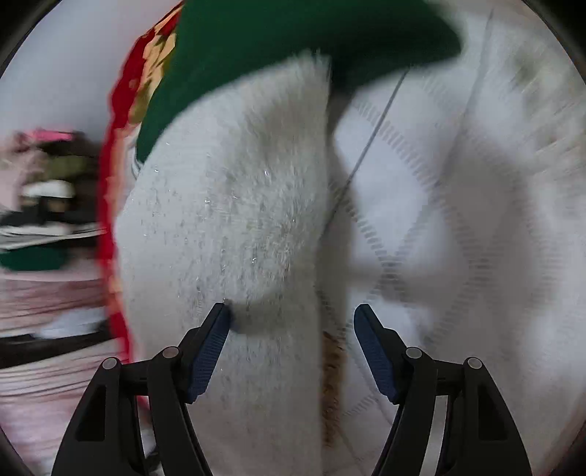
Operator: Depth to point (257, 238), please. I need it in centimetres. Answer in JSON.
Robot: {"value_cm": 10.9}
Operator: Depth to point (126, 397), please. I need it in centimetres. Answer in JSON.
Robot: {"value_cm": 4.9}
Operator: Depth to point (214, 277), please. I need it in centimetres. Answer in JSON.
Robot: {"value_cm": 11.8}
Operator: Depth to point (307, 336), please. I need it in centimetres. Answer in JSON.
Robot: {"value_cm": 11.7}
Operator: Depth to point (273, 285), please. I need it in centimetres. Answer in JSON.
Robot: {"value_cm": 11.1}
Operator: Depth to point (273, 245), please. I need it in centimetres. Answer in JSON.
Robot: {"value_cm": 10.9}
